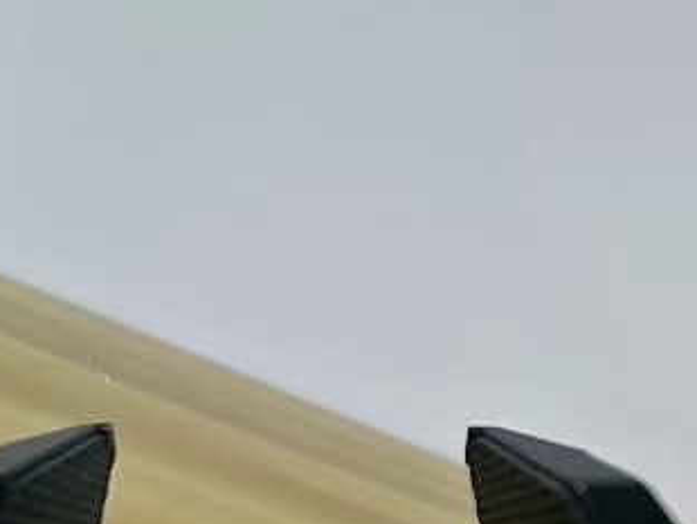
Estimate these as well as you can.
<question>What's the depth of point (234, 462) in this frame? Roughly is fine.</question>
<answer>I'd estimate 43 centimeters.</answer>
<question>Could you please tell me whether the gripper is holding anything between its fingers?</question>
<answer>No, nothing.</answer>
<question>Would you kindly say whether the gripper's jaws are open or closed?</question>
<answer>The gripper's jaws are wide open.</answer>
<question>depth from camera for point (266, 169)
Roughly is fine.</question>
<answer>The camera is 54 centimeters from point (266, 169).</answer>
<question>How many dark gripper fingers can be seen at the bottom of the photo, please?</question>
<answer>Two fingers.</answer>
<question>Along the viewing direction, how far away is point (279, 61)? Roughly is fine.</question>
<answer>That's 52 centimeters.</answer>
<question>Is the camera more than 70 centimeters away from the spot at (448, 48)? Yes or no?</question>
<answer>no</answer>
